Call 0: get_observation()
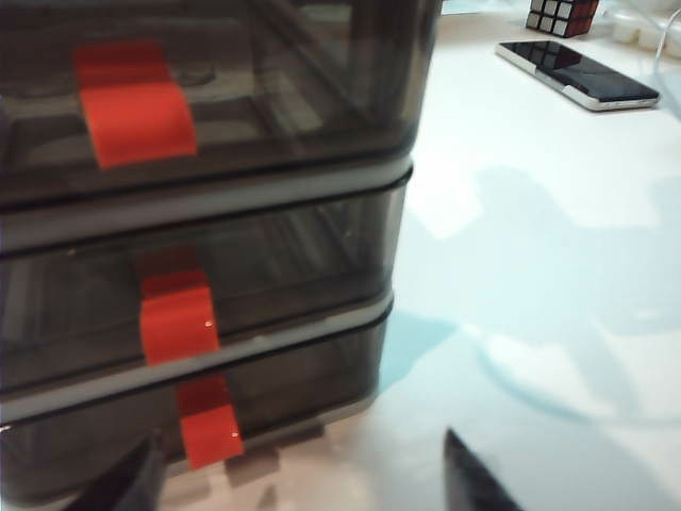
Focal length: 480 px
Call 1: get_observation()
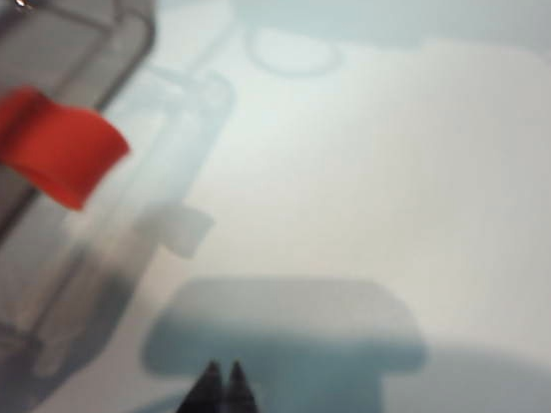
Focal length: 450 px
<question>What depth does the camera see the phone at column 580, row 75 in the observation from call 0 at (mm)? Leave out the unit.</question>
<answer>477</answer>
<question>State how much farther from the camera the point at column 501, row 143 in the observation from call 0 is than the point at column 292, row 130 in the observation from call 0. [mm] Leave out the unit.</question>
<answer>277</answer>
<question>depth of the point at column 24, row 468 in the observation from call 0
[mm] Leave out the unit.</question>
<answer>135</answer>
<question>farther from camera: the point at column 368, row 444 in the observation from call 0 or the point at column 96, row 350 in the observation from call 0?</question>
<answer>point at column 368, row 444 in the observation from call 0</answer>
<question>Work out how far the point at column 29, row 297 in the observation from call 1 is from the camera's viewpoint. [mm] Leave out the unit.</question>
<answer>140</answer>
